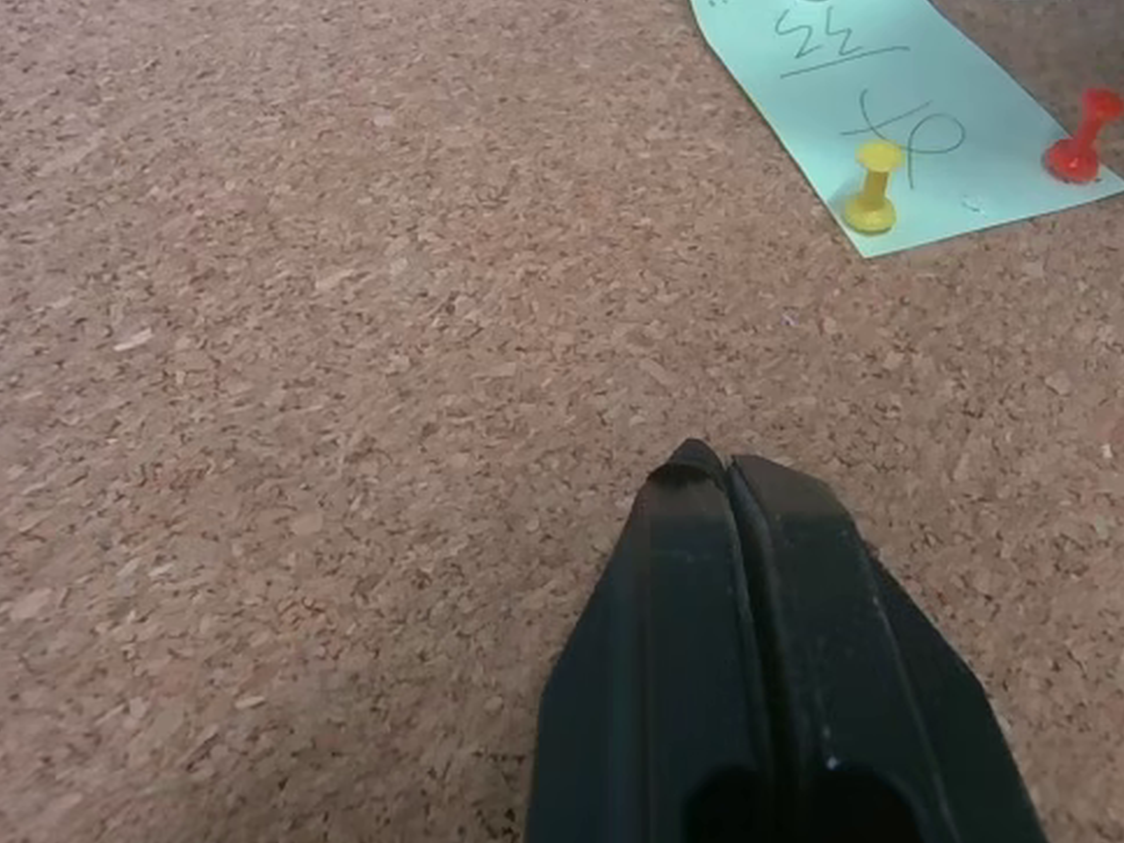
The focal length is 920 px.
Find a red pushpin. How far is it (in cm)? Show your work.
Pixel: (1071, 156)
Edges: (1063, 180), (1108, 91)
Size in pixels = √((1108 - 1063)² + (180 - 91)²) = 100 px
Real size ≈ 1.5 cm
Distance = focal length × real size / size in pixels = 920 × 1.5 / 100 = 13.8 cm
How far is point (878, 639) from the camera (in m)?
0.067
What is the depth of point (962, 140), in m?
0.151
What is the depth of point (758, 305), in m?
0.125
